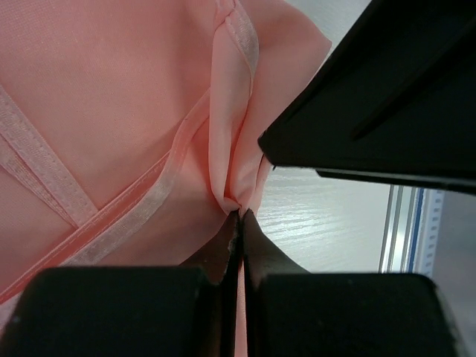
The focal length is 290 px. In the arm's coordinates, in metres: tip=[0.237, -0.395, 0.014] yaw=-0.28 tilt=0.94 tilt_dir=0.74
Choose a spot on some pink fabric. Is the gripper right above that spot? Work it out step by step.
Pink fabric: at (137, 107)
Spot straight below the gripper: (230, 213)
Error right in the picture ~ -0.047 m
Error up in the picture ~ 0.052 m
Picture right, in the arm's axes = (cos(yaw), sin(yaw)) = (cos(-0.28), sin(-0.28)) = (0.961, -0.276)
Picture up, in the arm's axes = (-sin(yaw), cos(yaw)) = (0.276, 0.961)
Move = error right * picture right + error up * picture up = -0.047 * (0.961, -0.276) + 0.052 * (0.276, 0.961) = (-0.031, 0.063) m
Goal = tip + move = (0.237, -0.395) + (-0.031, 0.063) = (0.206, -0.332) m
Length of the move = sqrt((-0.031)**2 + 0.063**2) = 0.070 m
Lined up (within 0.02 m)? 0.070 >= 0.02, so no
